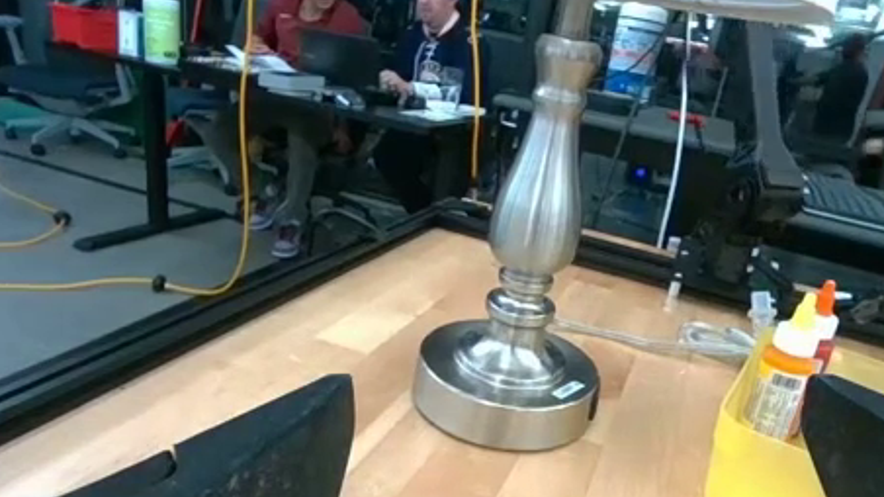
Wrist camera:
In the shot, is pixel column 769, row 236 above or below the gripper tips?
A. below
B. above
B. above
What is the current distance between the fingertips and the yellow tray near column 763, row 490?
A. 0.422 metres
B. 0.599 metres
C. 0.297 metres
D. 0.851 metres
C. 0.297 metres
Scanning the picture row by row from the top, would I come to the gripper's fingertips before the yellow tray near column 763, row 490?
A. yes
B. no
A. yes
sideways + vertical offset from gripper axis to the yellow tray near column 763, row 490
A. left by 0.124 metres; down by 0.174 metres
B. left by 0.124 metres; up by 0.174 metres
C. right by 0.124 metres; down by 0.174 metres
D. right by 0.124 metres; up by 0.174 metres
C. right by 0.124 metres; down by 0.174 metres
